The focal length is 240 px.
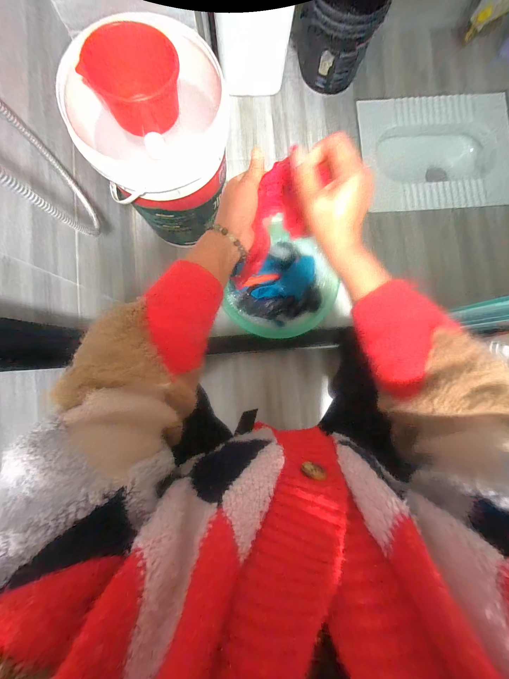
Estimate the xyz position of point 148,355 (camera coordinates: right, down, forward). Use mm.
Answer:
(-96, 14, 218)

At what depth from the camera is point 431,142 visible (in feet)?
3.030

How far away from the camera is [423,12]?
2.503 feet

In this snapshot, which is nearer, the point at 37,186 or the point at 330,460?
the point at 330,460

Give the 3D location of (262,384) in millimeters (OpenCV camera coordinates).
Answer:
(27, 146, 790)

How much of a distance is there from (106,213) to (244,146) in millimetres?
532

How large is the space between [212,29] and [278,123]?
0.292 metres

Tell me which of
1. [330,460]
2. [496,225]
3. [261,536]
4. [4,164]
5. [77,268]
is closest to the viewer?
[261,536]

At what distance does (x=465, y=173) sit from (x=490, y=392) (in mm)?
1160

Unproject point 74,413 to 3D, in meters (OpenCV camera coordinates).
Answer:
(-0.141, 0.058, 0.191)

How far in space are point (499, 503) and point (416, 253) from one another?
88.8 cm

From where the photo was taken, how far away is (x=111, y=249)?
680 millimetres

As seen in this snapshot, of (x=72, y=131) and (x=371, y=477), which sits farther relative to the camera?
(x=72, y=131)

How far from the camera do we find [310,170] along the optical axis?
9.97 inches

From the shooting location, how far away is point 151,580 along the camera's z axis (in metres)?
0.133

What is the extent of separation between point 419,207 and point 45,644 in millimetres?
1210

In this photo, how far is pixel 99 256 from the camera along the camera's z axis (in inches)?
24.09

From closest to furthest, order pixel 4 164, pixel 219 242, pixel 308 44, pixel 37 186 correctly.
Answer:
pixel 219 242, pixel 4 164, pixel 37 186, pixel 308 44

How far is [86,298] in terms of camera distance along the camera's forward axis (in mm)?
547

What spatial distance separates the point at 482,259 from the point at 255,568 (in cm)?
120.9

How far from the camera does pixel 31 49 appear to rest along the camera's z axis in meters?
0.444

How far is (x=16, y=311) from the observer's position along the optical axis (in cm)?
38.2
